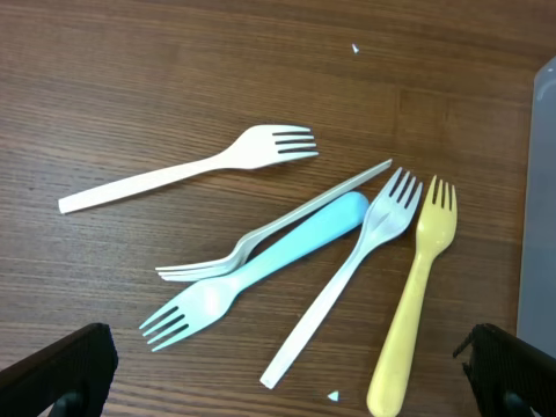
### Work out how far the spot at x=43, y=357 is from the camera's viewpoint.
around 7.5 centimetres

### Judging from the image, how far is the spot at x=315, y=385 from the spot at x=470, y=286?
around 12.1 centimetres

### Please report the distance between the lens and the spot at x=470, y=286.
around 24.4 centimetres

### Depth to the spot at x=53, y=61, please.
around 26.2 centimetres

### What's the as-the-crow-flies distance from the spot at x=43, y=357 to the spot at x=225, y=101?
around 21.6 centimetres

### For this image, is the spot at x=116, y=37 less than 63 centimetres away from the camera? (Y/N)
Y

